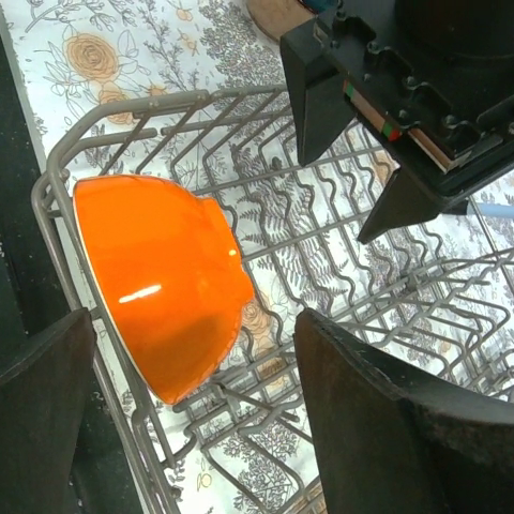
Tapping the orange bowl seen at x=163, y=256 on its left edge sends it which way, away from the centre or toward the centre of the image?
toward the centre

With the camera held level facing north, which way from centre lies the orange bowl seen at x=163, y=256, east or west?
west

